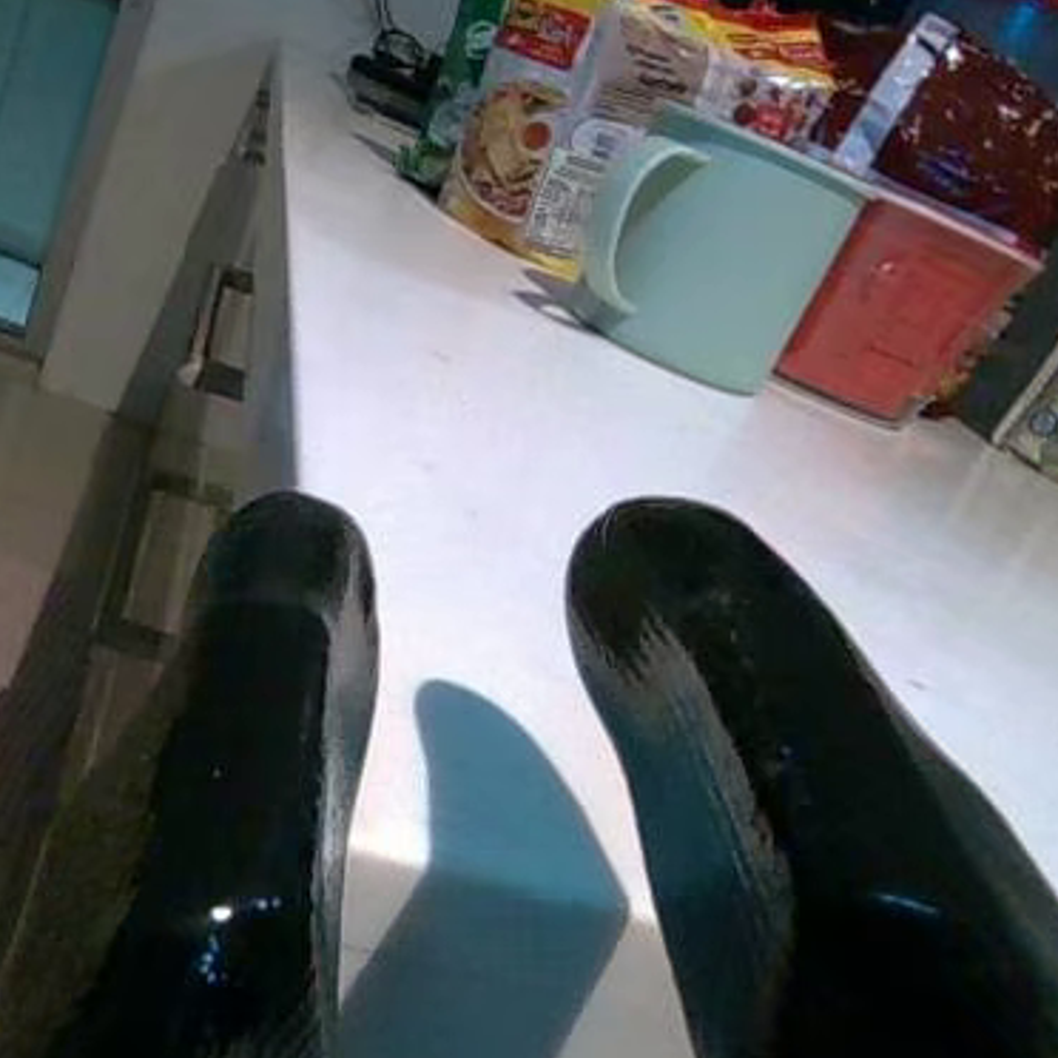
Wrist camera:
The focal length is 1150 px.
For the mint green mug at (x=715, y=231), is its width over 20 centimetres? no
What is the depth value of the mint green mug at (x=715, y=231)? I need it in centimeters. approximately 38.7 centimetres
